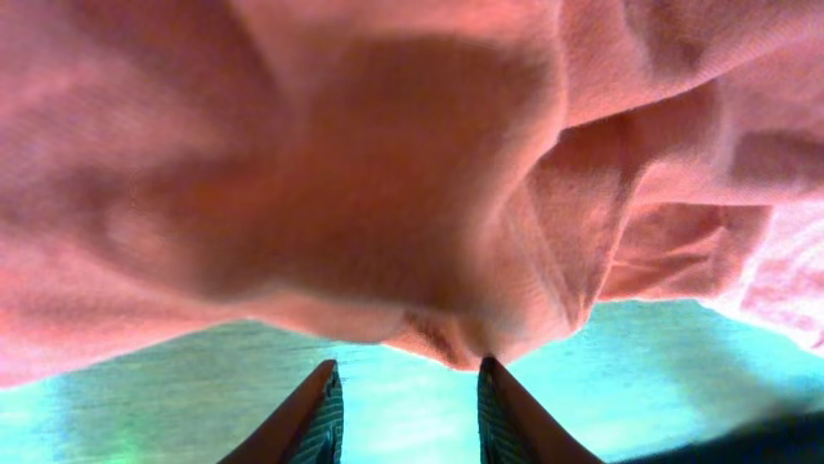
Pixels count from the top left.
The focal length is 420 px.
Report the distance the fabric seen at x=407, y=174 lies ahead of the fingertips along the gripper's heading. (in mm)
13 mm

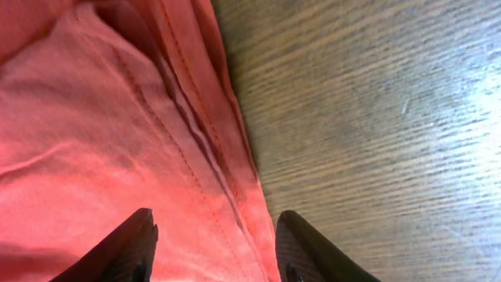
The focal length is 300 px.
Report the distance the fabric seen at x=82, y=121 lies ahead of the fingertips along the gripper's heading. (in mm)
39 mm

